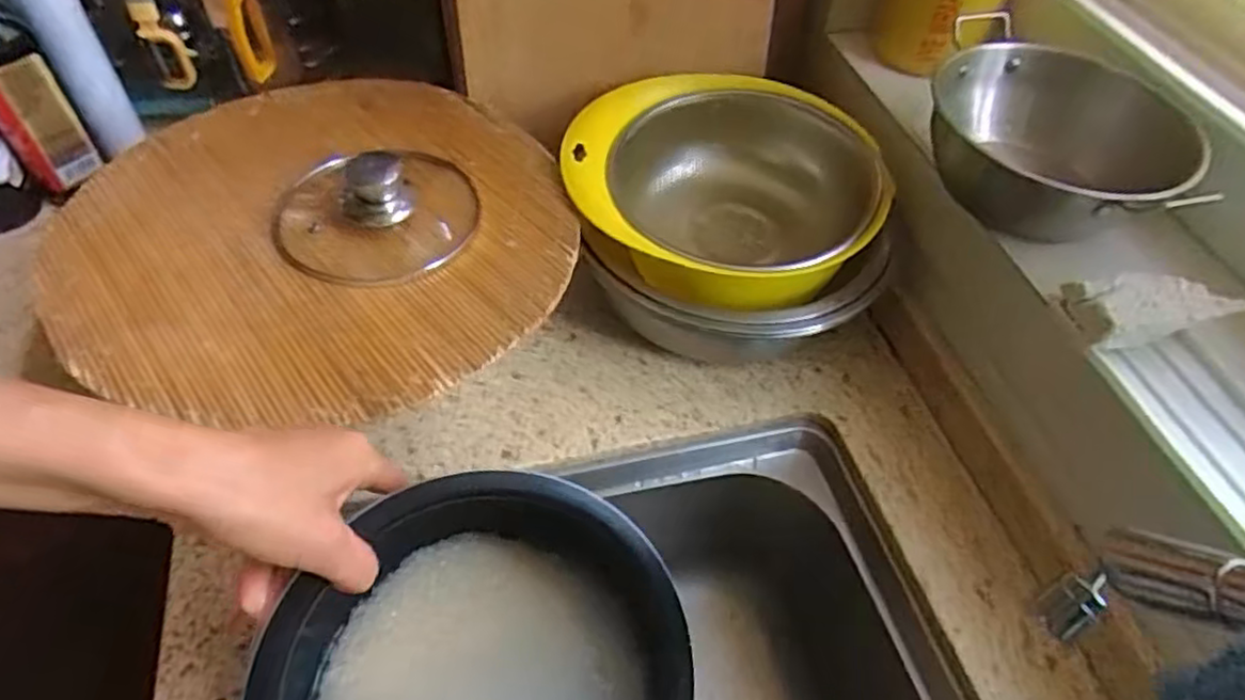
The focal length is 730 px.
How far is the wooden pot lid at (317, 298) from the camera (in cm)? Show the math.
Opposite edges: (34, 267), (579, 242)
Actual size ≈ 39.1 cm
Apparent size = √((579 − 34)² + (267 − 242)²) = 546 px
Depth = focal length × actual size ÷ apparent size = 730 × 39.1 ÷ 546 = 52.3 cm
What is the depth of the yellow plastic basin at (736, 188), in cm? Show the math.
Opposite edges: (563, 188), (895, 188)
Actual size ≈ 27.9 cm
Apparent size = 895 − 563 = 332 px
Depth = focal length × actual size ÷ apparent size = 730 × 27.9 ÷ 332 = 61.3 cm
